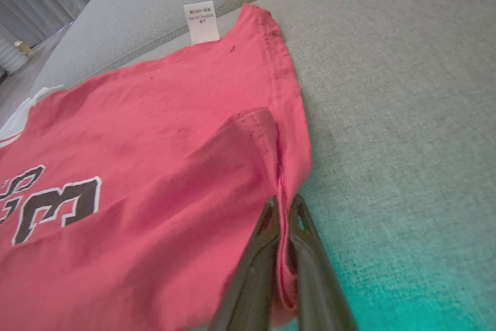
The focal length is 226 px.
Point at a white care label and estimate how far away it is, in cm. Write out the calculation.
Location: (202, 22)
Endpoints: (188, 25), (216, 19)
Apparent size = √((216 − 188)² + (25 − 19)²) = 29 px
Physical size ≈ 2.6 cm
Distance = focal length × physical size / apparent size = 226 × 2.6 / 29 = 20.3 cm
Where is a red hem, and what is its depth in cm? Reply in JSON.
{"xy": [281, 201], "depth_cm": 9.4}
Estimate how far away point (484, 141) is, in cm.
9.9
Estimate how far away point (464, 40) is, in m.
0.13
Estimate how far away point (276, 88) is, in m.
0.14
